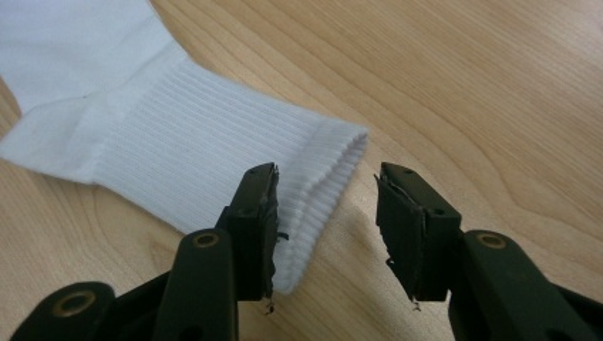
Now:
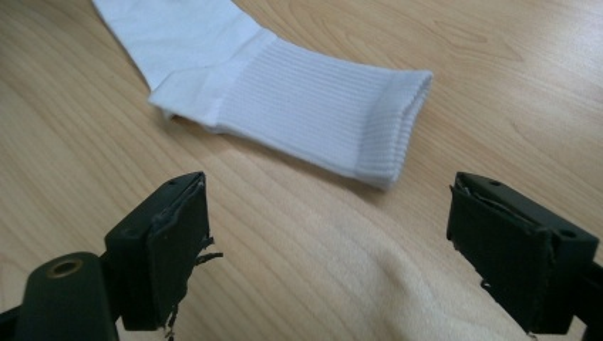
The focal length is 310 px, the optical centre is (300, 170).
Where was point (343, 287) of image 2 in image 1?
hidden
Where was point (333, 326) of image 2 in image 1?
hidden
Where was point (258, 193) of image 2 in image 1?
[324, 89]
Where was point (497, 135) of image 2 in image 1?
[582, 38]
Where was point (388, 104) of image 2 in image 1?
moved
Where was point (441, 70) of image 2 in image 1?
out of view
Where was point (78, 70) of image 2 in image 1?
out of view
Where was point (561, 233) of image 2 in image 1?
on the gripper
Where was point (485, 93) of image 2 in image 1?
out of view
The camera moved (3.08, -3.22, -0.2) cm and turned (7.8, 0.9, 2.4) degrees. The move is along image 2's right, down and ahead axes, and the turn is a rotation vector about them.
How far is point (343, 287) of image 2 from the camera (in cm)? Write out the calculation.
Match in image 1: hidden, so can't triangulate
Depth by eye ≈ 14.1 cm
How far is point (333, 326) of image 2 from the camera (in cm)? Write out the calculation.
Match in image 1: hidden, so can't triangulate
Depth by eye ≈ 13.4 cm
